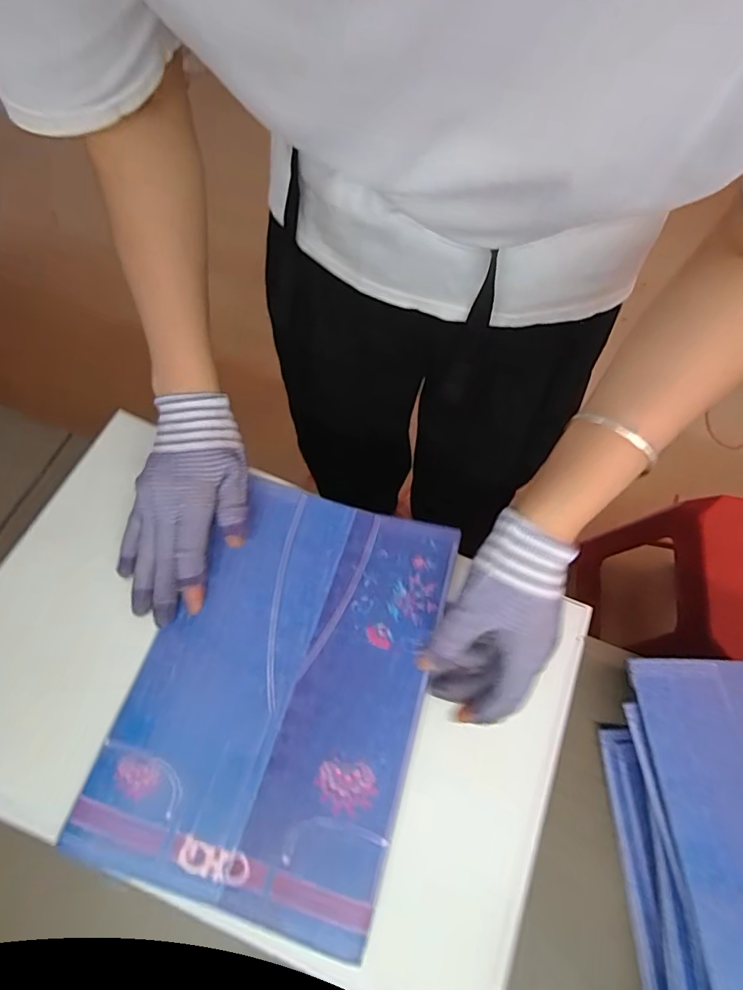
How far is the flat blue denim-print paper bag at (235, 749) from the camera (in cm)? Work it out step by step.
Edge pixels: (361, 510), (210, 906)
Real size ≈ 30.9 cm
Size in pixels = √((361 − 210)² + (906 − 510)²) = 424 px
Focal length ≈ 500 px
Depth = focal length × real size / size in pixels = 500 × 30.9 / 424 = 36.4 cm
